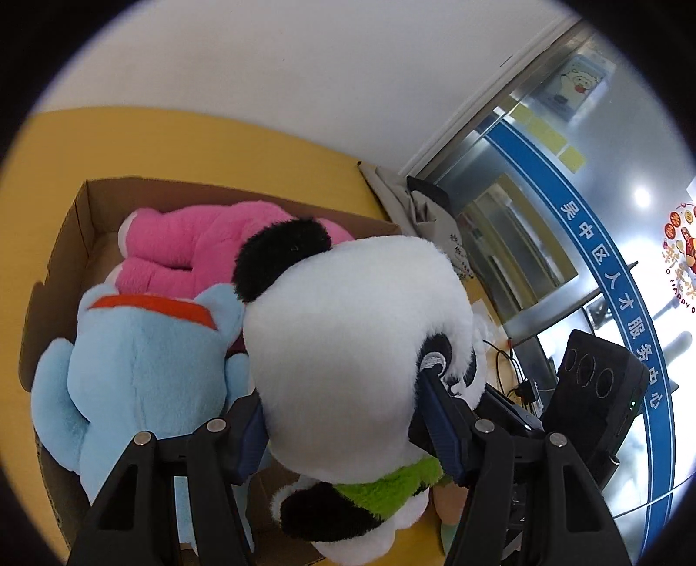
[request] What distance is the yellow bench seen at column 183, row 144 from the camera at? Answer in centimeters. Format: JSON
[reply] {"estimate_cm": 35.2}
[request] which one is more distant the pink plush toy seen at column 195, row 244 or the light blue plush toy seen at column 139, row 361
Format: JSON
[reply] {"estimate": "pink plush toy"}
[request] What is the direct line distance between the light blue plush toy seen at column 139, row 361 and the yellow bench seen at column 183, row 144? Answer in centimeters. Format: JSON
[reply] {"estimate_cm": 43.7}
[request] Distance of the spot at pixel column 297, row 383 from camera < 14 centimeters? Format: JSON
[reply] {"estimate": true}
